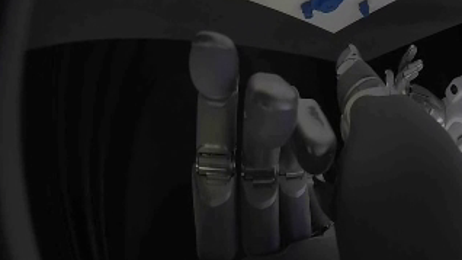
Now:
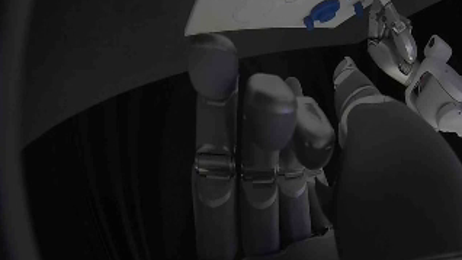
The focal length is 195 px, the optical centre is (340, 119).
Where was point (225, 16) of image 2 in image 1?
out of view
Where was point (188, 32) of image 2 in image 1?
out of view
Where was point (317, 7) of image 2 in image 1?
out of view
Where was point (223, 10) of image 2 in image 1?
out of view
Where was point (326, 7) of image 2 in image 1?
out of view
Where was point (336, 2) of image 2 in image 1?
out of view
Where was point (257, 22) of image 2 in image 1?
out of view
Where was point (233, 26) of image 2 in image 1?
out of view
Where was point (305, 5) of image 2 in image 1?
out of view
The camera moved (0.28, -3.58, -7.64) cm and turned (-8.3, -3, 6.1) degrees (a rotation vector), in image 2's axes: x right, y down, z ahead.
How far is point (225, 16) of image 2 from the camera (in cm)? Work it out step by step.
In image 1: out of view, so can't triangulate
Estimated depth: about 23.1 cm
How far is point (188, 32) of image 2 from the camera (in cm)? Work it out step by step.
In image 1: out of view, so can't triangulate
Estimated depth: about 20.9 cm
